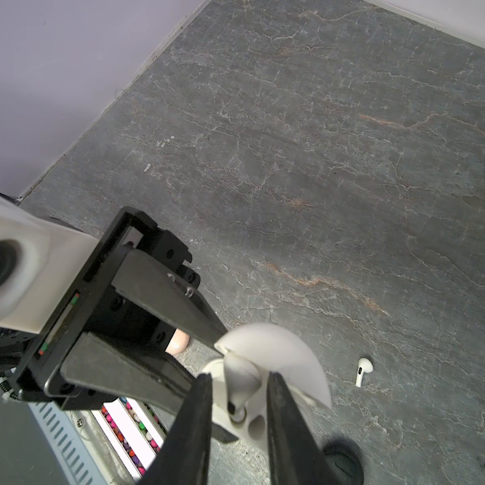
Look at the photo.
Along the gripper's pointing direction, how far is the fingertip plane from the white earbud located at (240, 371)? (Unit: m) 0.005 meters.
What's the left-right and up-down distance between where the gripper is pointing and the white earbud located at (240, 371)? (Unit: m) Right: 0.001 meters and up: 0.003 meters.
